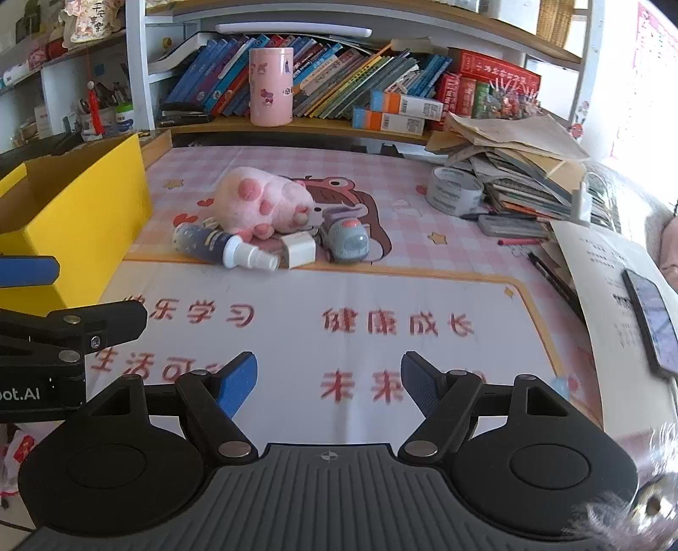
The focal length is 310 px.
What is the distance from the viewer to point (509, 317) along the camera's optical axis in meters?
0.277

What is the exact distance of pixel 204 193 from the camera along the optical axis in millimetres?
418

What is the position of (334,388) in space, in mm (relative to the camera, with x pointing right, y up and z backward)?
(6, -77, -218)

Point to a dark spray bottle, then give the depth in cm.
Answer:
(211, 243), 28.6 cm

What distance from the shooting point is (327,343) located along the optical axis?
0.810 feet

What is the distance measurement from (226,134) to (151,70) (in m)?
0.239

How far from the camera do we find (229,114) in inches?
23.97

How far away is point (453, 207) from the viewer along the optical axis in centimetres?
40.6

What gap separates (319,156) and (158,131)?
0.349m

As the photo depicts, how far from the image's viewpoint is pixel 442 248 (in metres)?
0.352

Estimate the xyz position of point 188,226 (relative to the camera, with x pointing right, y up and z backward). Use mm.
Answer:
(-142, 56, -298)

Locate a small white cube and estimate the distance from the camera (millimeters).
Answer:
(298, 250), 298 millimeters

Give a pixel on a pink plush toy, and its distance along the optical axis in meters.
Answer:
(263, 203), 0.300 meters

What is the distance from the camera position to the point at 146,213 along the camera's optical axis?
356mm

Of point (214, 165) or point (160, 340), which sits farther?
point (214, 165)

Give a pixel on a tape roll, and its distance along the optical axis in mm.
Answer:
(453, 190), 393 mm

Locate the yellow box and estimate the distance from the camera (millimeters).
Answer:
(85, 211), 226 millimeters

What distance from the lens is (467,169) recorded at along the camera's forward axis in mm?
473

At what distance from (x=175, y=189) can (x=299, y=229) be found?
226mm

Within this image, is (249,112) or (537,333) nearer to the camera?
(537,333)

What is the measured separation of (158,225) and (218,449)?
37.1 centimetres

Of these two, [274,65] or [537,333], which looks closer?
[537,333]

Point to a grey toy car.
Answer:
(345,241)
